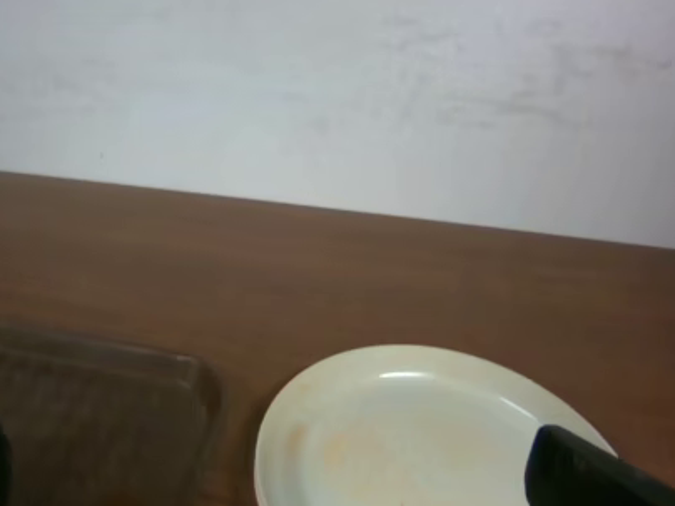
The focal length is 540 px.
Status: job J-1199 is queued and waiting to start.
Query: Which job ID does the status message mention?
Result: The status message mentions job J-1199.
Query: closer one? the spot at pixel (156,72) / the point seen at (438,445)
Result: the point seen at (438,445)
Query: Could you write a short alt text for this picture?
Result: A pale round plate and a dark tray sit on a brown surface in front of a scuffed white wall.
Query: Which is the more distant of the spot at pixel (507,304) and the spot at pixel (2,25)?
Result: the spot at pixel (2,25)
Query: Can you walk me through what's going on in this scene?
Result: The camera looks across a brown tabletop toward a whitish wall with faint grey marks. A pale plate with some light orange-brown stains rests near the front, and a dark tray with a raised rim sits to its left. Dark gripper tips poke in at the lower edges, and nothing is being held in the visible part of the view.
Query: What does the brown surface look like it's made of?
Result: It looks like wood, or something with a wood-like finish.
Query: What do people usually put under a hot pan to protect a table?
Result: A trivet or heatproof mat
